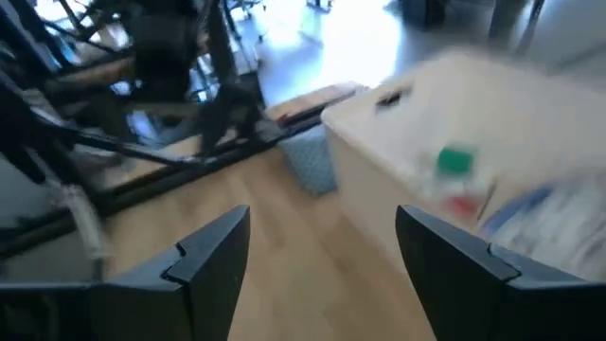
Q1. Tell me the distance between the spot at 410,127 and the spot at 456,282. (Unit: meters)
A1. I'd say 0.53 m.

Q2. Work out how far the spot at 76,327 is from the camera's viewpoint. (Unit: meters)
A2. Looks like 0.04 m.

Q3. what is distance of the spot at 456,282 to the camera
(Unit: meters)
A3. Estimated at 0.07 m.

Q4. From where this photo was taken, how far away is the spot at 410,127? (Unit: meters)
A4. The camera is 0.57 m from the spot at 410,127.

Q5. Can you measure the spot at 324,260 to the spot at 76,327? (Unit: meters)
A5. Estimated: 0.51 m.

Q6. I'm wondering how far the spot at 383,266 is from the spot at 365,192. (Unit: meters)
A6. 0.13 m or so.

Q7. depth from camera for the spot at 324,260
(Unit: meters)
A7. About 0.52 m.

